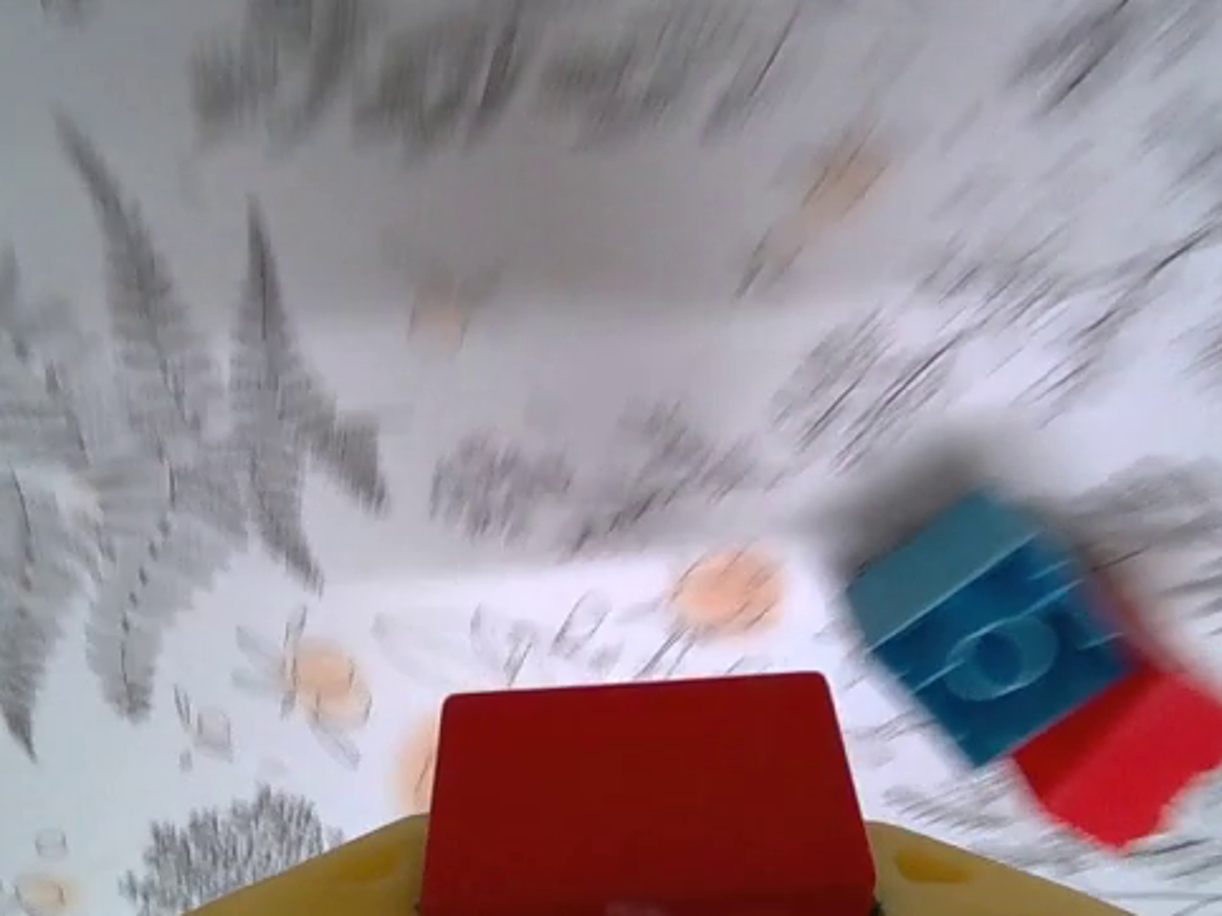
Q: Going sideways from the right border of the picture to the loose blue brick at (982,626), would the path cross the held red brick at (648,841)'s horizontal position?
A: no
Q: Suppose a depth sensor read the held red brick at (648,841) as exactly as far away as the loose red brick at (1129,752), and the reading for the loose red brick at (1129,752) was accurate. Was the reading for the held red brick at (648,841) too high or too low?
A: too high
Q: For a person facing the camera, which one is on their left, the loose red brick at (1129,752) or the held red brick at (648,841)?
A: the loose red brick
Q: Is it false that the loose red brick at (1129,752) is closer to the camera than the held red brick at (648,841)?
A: yes
